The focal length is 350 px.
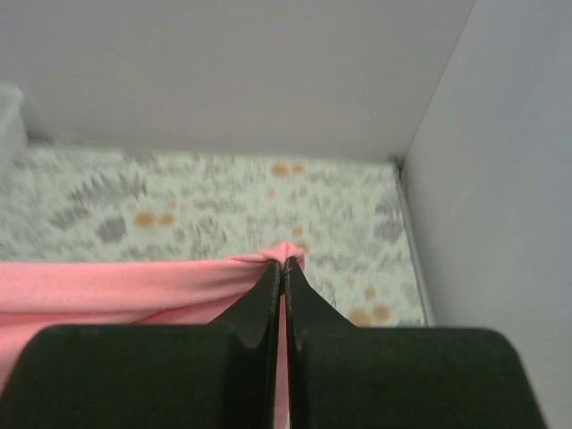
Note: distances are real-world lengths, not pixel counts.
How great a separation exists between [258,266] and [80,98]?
742mm

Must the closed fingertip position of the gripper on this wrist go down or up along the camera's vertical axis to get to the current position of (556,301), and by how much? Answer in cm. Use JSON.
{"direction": "down", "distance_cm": 6.7}

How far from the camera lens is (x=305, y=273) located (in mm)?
614

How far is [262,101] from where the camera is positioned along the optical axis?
2.310 ft

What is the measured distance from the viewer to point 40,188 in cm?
69.2

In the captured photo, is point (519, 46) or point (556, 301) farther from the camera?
point (519, 46)

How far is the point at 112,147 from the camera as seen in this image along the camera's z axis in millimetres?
781

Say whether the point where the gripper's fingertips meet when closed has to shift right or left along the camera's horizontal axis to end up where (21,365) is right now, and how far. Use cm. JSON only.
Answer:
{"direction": "left", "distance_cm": 2.3}

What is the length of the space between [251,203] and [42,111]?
0.496 metres

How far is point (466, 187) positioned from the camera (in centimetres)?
54.2

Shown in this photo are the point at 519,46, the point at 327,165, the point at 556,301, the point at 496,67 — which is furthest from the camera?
the point at 327,165

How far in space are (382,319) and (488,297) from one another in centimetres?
16.4

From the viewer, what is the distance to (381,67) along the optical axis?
2.105 feet

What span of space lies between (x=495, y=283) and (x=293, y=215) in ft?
1.182

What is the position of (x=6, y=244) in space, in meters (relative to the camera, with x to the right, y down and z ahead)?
(-0.494, 0.046, 0.613)

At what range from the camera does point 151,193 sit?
702 mm

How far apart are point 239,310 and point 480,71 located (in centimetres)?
58.7

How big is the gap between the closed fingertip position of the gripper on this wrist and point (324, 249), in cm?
50.3

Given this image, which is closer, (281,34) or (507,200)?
(507,200)

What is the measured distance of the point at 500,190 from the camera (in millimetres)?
462

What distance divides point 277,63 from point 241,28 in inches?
3.41

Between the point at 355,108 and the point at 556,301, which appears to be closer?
the point at 556,301

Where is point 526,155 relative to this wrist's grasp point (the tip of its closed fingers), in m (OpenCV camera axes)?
(0.290, -0.095, 0.267)

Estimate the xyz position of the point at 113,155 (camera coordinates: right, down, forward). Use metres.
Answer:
(-0.377, -0.138, 0.758)

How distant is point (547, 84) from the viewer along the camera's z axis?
0.393m

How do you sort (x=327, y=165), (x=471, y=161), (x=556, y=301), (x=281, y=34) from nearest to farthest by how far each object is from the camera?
(x=556, y=301) → (x=471, y=161) → (x=281, y=34) → (x=327, y=165)

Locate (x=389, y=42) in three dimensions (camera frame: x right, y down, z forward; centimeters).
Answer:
(17.9, -30.6, 60.6)
